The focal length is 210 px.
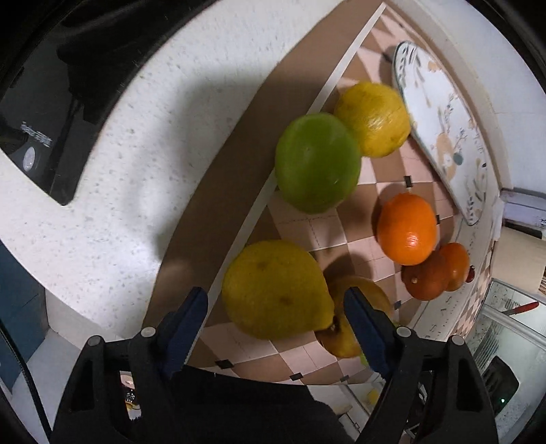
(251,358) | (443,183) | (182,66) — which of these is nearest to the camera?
(182,66)

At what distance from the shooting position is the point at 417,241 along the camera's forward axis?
13.3 cm

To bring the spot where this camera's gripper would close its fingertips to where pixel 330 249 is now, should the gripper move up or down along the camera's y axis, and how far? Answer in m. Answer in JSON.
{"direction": "up", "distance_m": 0.022}

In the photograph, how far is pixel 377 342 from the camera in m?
0.067

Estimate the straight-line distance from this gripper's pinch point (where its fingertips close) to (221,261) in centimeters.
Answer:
3.8

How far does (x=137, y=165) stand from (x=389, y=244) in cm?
18.9

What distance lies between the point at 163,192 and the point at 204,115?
0.054 meters

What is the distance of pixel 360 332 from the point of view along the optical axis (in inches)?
3.14

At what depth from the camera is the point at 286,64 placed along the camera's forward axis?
0.379 feet

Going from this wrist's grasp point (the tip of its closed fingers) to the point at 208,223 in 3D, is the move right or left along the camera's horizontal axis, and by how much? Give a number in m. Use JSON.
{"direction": "left", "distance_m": 0.041}

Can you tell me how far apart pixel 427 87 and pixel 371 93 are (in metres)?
0.131

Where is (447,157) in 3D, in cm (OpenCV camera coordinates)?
(19.4, -8.3, 16.5)

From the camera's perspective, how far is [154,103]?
100mm

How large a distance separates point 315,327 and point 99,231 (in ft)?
0.488

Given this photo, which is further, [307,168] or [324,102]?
[324,102]

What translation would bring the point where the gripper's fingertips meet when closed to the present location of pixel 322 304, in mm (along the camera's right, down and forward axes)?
(24, 1, -33)

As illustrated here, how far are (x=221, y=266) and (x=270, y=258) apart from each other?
0.048 m

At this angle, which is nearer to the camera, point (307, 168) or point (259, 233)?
point (307, 168)

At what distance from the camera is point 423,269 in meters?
0.166

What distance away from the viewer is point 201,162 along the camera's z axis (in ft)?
0.385

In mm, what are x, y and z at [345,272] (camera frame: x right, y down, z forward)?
(57, 33, 162)

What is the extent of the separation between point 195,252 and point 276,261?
59mm

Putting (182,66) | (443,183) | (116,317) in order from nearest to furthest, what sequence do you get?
(182,66) < (116,317) < (443,183)

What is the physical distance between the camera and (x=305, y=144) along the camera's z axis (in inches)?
3.87

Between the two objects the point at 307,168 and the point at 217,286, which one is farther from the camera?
the point at 217,286

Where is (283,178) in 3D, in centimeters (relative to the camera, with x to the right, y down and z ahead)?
(0.5, -2.9, 11.0)

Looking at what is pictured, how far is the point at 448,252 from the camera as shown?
0.624 feet
